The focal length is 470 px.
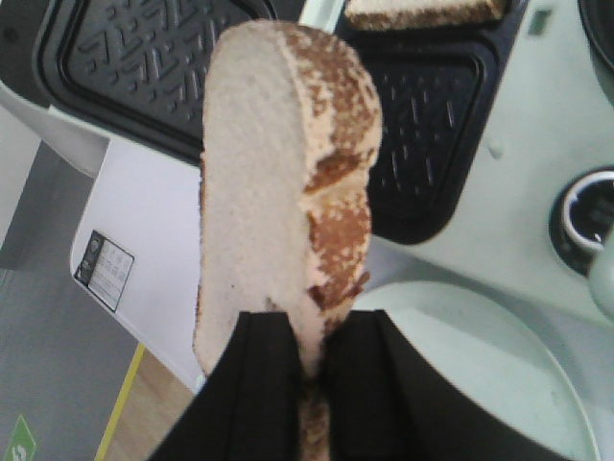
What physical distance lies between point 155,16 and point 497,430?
302 mm

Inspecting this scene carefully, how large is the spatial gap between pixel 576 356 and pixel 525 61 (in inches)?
6.22

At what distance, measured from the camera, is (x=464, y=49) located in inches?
10.97

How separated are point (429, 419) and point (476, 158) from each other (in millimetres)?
207

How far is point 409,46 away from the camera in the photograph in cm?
30.7

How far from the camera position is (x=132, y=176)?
0.613 m

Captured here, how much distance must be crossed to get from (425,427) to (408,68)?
0.272 metres

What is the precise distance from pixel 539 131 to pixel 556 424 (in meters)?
0.151

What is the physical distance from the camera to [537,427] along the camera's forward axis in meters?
0.252

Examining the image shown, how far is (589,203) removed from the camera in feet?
0.646

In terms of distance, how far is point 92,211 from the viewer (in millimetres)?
660

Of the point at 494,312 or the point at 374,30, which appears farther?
the point at 374,30

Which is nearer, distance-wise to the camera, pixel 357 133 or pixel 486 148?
pixel 357 133

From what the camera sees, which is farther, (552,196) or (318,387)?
(552,196)

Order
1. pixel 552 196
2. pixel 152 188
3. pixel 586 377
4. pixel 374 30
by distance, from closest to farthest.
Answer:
1. pixel 552 196
2. pixel 586 377
3. pixel 374 30
4. pixel 152 188

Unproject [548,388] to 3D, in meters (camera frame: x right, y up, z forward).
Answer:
(0.130, -0.090, 0.253)

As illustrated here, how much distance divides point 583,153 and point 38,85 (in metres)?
0.296

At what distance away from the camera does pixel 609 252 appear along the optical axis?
0.566ft

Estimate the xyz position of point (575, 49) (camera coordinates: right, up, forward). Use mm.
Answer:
(134, 84, 236)

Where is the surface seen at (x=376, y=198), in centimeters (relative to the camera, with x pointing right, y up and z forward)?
(4.5, 1.3, 29.4)

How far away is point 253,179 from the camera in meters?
0.111

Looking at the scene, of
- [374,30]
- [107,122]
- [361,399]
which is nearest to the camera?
[361,399]

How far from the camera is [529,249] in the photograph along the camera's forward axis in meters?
0.227
